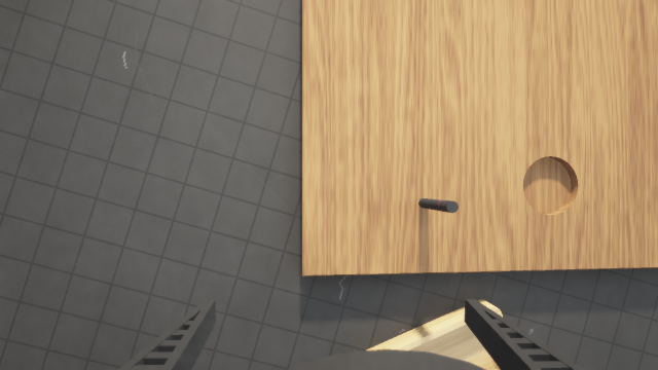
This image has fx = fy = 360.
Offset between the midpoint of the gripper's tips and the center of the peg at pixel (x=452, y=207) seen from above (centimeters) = 5.5 cm
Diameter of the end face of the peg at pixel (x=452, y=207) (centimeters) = 0.4 cm
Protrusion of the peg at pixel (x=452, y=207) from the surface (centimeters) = 3.0 cm
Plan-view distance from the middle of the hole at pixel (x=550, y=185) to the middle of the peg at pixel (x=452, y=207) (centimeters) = 6.1 cm
